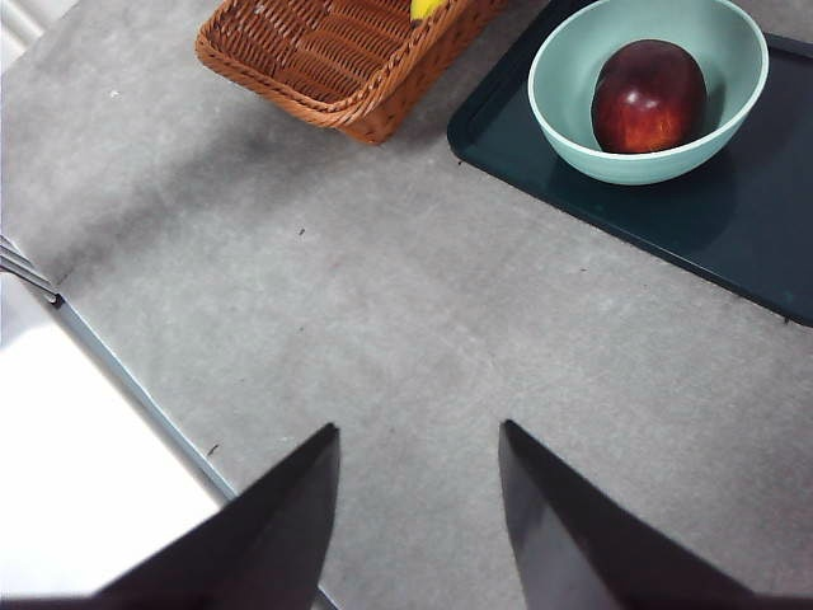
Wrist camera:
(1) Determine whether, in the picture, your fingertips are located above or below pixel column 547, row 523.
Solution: above
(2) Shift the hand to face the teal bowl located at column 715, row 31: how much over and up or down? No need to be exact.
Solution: 16 centimetres right and 10 centimetres up
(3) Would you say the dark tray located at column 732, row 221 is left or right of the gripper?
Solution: right
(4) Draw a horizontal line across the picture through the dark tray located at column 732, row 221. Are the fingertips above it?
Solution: nope
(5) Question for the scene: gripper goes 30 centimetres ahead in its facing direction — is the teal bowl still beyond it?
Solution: nope
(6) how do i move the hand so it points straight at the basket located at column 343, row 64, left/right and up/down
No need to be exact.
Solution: 6 centimetres left and 8 centimetres up
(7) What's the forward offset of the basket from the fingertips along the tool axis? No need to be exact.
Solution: 40 centimetres
